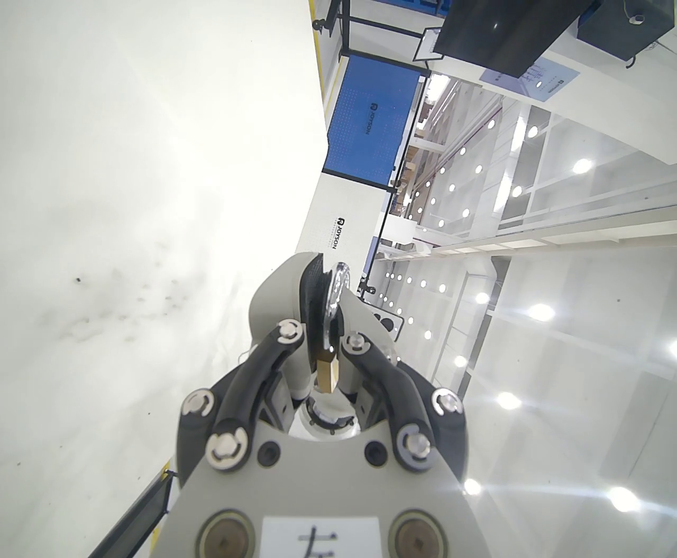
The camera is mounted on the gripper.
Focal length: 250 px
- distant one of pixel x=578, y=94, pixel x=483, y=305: pixel x=483, y=305
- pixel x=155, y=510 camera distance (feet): 5.7
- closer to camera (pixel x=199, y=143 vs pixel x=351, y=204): pixel x=199, y=143
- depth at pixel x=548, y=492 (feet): 10.9
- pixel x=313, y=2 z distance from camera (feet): 5.6
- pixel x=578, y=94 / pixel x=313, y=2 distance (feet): 9.1
